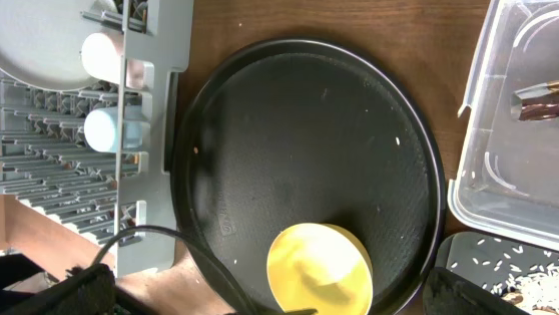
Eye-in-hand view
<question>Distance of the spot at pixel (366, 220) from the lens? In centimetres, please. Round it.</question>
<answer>Approximately 36 centimetres.</answer>
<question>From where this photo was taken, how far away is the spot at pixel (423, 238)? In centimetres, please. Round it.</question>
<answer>Depth: 33 centimetres.</answer>
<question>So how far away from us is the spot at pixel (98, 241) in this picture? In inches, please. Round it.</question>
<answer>The depth is 22 inches.</answer>
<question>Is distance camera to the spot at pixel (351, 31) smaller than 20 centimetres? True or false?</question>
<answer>False</answer>
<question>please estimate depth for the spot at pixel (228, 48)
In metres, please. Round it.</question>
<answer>0.44 metres from the camera.</answer>
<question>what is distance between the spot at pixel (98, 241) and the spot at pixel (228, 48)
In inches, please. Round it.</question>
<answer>They're about 16 inches apart.</answer>
